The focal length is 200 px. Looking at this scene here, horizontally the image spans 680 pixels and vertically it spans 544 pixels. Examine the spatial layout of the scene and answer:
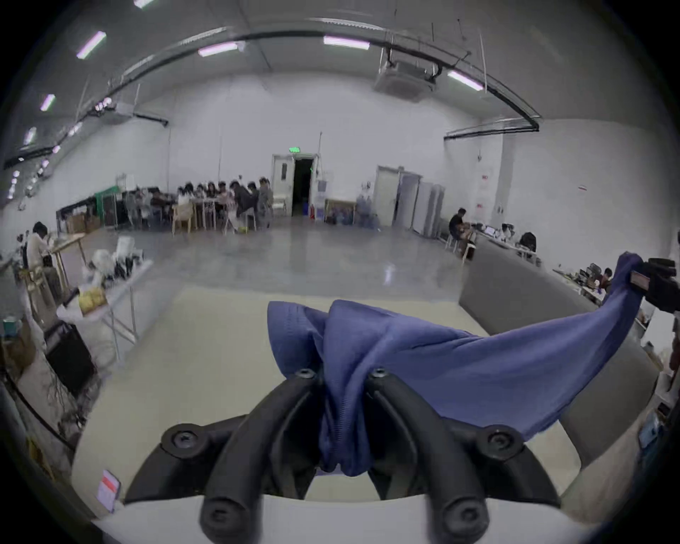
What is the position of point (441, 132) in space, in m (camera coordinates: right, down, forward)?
(3.628, -5.032, 5.542)

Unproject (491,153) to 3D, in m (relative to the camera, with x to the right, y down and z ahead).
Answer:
(5.591, -4.425, 5.213)

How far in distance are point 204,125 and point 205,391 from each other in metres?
8.09

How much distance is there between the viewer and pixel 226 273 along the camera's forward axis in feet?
7.96

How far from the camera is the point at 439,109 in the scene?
5.12m

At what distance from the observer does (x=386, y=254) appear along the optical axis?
13.386 feet

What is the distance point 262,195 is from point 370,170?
3.67m

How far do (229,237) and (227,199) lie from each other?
3.041 ft

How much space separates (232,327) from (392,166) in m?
6.87

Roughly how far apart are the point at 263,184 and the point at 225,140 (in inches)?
114.52

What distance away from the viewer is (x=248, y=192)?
396.9 centimetres

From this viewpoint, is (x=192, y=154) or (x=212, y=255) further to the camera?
(x=192, y=154)

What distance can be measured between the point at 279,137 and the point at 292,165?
108.1 cm

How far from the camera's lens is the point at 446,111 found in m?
5.14

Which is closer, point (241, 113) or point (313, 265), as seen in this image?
point (313, 265)

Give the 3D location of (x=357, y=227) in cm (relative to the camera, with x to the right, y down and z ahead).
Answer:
(52.3, -141.4, 616.0)

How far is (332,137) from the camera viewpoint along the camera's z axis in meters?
5.56

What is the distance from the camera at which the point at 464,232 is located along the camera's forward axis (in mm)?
4660

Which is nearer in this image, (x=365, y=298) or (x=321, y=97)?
(x=365, y=298)

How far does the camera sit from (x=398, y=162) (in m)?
6.02

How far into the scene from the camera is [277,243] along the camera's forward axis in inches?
151.14
